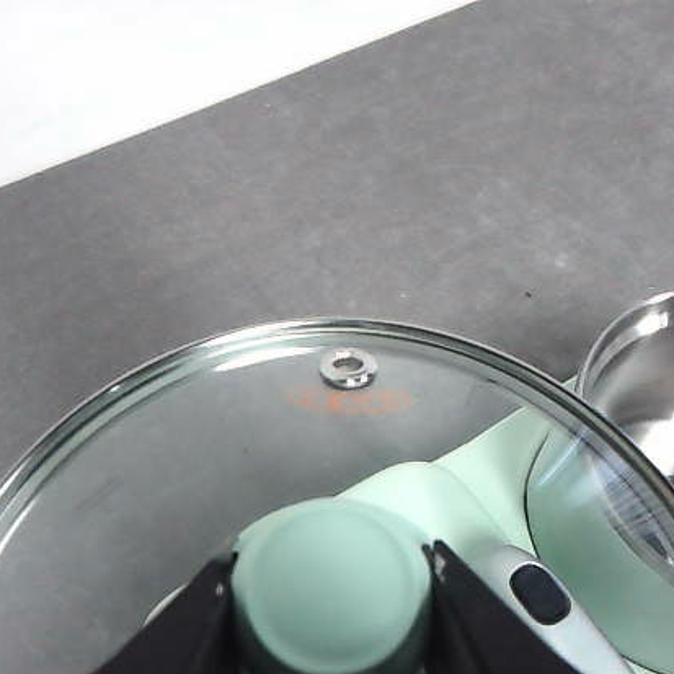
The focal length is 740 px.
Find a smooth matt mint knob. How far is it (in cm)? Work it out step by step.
Pixel: (332, 572)
Edges: (237, 607), (426, 607)
Apparent span = 426 − 237 = 189 px
Real span ≈ 2.6 cm
Depth = focal length × real span ÷ apparent span = 740 × 2.6 ÷ 189 = 10.2 cm
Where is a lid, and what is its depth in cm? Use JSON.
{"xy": [70, 599], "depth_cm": 14.6}
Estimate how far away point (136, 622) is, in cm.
15.0
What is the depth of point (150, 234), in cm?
53.7
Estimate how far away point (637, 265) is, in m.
0.526
